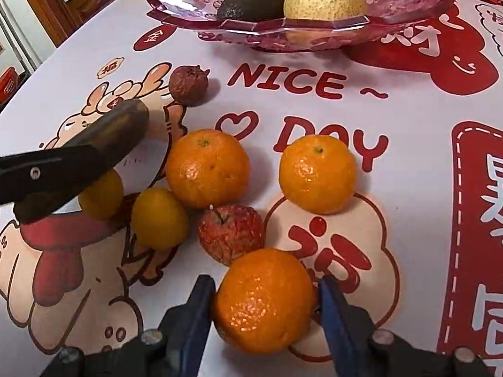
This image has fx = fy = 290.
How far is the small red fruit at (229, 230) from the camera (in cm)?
14.1
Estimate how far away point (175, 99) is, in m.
0.20
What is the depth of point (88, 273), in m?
0.16
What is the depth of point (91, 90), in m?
0.26
